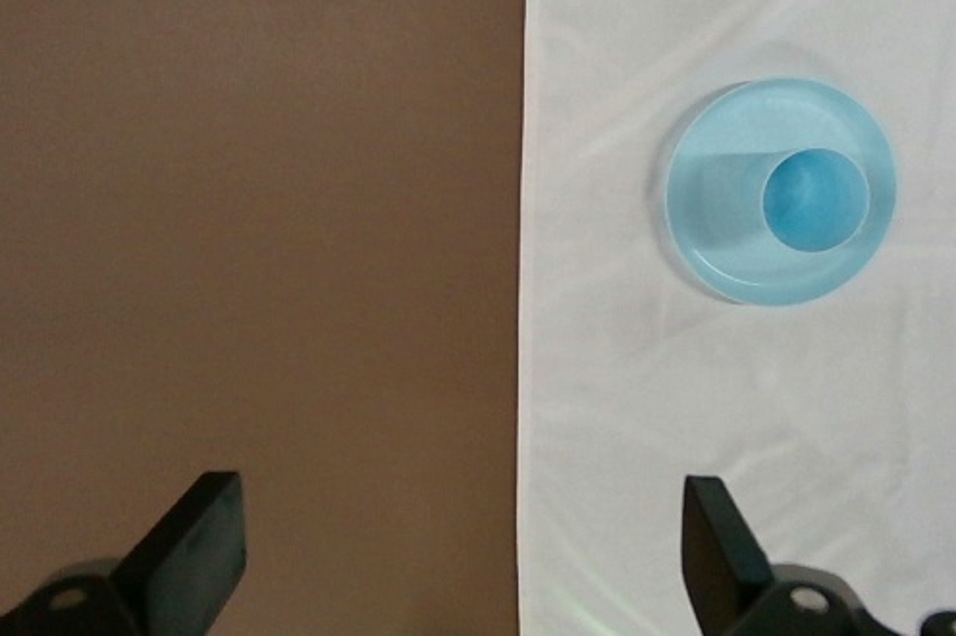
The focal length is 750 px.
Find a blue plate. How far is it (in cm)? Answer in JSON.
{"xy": [766, 116], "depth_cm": 59.9}
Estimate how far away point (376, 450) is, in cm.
65.9
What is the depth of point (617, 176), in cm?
61.2
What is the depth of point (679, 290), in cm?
62.8
